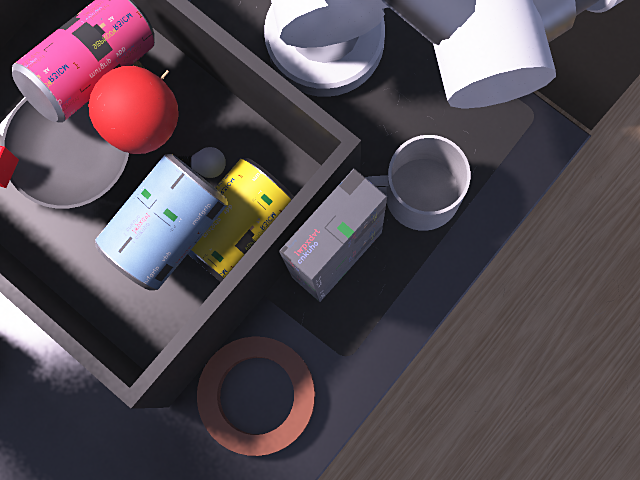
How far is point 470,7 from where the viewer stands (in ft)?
2.684

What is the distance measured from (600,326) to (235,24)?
1.143 m

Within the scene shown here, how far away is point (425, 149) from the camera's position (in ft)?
3.244

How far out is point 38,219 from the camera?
103.2cm

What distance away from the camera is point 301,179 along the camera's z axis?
1.029 m

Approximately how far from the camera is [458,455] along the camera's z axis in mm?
1897

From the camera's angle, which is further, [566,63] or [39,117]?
[566,63]

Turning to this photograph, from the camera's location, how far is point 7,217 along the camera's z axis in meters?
1.034

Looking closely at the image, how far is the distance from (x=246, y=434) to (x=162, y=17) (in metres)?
0.415

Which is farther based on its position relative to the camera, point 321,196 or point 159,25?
point 159,25

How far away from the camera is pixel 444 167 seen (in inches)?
40.36

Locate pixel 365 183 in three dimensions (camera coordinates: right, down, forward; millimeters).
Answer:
(38, -48, 842)

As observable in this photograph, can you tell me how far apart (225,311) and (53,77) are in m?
0.255

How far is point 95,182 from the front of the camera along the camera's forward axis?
0.950m

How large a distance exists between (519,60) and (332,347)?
0.353m

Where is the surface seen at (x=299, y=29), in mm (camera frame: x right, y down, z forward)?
(-18, -184, 870)

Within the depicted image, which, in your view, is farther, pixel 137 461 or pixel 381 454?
pixel 381 454
